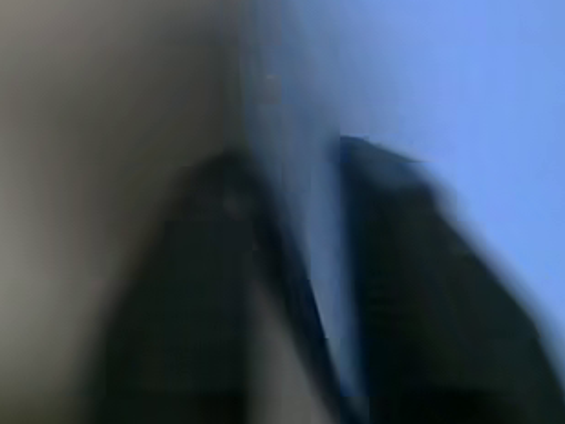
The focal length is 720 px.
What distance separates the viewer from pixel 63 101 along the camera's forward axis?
0.317 feet

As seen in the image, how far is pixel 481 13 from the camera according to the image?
136mm

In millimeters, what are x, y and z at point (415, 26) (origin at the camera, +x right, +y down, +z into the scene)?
(23, -33, 126)

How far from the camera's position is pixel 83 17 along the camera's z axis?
0.100 meters

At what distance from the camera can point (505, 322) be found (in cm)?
7.2

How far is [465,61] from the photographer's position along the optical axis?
13.2 centimetres

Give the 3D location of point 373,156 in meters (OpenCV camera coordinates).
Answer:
(0.011, -0.007, 0.090)

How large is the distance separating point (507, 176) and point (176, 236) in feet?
0.250

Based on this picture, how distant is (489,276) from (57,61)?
6.3 cm

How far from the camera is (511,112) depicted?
5.40 inches

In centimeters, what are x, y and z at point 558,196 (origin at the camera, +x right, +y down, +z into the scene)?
(5.2, -0.3, 14.2)

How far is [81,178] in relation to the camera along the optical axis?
0.096 meters

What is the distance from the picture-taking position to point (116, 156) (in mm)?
99

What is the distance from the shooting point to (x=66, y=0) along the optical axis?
99mm
